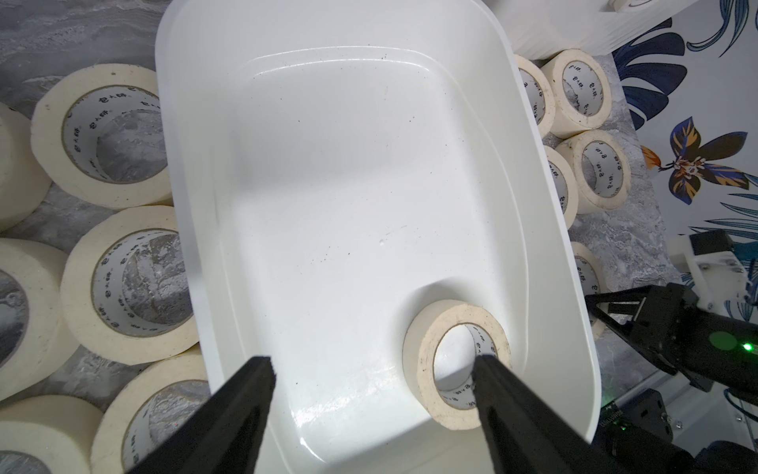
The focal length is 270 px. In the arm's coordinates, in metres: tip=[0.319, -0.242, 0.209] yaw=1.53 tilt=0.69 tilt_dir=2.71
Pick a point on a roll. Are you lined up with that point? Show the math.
Roll: at (104, 91)
Going straight down, the gripper lands at: (319, 304)
Offset right in the picture ≈ -0.185 m
Offset up in the picture ≈ 0.174 m
Picture right, in the arm's axes = (cos(yaw), sin(yaw)) = (cos(1.53), sin(1.53)) = (0.041, 0.999)
Picture up, in the arm's axes = (-sin(yaw), cos(yaw)) = (-0.999, 0.041)
Move = offset right * picture right + offset up * picture up = -0.185 * (0.041, 0.999) + 0.174 * (-0.999, 0.041) = (-0.181, -0.178) m
Goal = tip + move = (0.319, -0.242) + (-0.181, -0.178) = (0.138, -0.420) m
Distance to move = sqrt((-0.181)^2 + (-0.178)^2) = 0.254 m
Lined up (within 0.02 m)? 0.254 >= 0.02, so no
